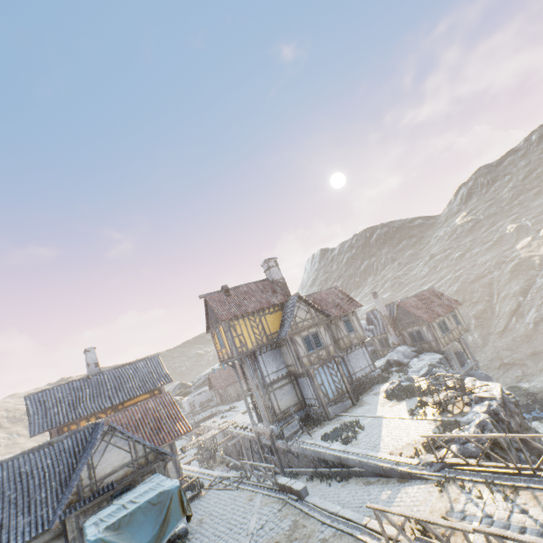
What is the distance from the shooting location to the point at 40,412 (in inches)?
816

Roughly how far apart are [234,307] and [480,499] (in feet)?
60.8

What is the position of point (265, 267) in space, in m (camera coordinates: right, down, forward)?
(-0.62, -0.36, 28.91)

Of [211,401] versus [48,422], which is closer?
[48,422]

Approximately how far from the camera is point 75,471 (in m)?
12.9

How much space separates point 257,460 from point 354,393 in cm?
1053

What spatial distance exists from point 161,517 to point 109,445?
16.1 feet

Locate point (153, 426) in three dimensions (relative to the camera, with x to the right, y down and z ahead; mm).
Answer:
(-8251, 10973, 19784)

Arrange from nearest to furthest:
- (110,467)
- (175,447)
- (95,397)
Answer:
(110,467)
(175,447)
(95,397)

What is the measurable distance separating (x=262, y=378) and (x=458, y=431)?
45.3ft

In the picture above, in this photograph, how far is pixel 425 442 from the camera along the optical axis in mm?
13007

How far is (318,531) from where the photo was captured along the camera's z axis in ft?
34.2

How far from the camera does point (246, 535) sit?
38.6 ft

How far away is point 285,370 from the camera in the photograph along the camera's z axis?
24162 millimetres

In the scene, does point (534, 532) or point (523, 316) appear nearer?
point (534, 532)

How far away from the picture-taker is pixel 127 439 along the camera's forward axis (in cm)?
1421

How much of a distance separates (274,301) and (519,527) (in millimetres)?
19501

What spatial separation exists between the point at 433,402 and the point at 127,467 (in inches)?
627

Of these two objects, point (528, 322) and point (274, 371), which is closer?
point (274, 371)

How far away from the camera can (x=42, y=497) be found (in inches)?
483

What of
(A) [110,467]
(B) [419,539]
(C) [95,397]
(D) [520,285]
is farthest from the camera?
(D) [520,285]

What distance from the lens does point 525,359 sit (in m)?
38.7

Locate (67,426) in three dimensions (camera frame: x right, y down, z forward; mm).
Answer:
(-15011, 11477, 20705)
